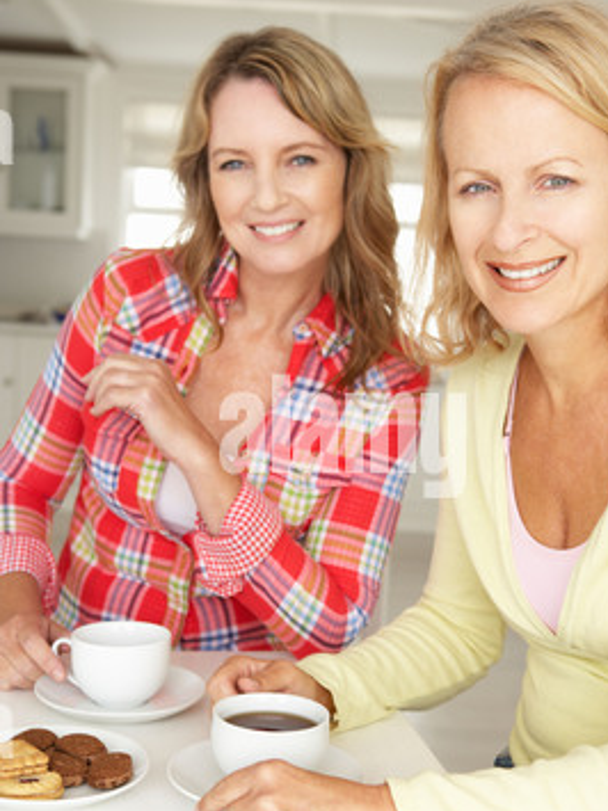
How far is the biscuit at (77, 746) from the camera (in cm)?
97.9
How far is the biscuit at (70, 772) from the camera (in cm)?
93.8
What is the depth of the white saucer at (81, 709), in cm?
117.3
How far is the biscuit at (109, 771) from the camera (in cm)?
93.4
